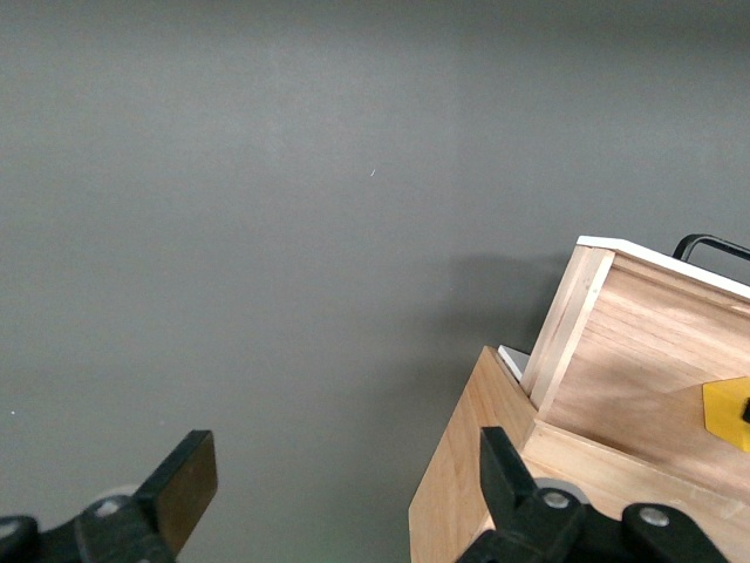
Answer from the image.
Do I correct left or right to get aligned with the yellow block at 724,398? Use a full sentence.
Measured against the claw, the yellow block at 724,398 lies right.
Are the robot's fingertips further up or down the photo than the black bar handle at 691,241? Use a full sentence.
The robot's fingertips are further down in the photo.
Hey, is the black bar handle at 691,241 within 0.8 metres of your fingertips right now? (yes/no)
Yes.
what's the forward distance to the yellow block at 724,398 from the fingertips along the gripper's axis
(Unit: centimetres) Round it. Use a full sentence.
Counting only the direction the gripper points, the yellow block at 724,398 is ahead of the jaw tips by 25 centimetres.
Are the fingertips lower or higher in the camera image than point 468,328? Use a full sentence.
The fingertips are lower in the camera image.
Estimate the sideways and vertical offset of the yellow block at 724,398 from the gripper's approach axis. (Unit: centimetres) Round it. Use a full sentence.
The in-plane displacement from the gripper axis to the yellow block at 724,398 amounts to 33 centimetres right and 6 centimetres down.
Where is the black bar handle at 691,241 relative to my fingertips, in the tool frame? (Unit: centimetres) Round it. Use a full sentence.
In the gripper's frame, the offset from the fingertips to the black bar handle at 691,241 is 28 centimetres right, 8 centimetres up and 24 centimetres forward.
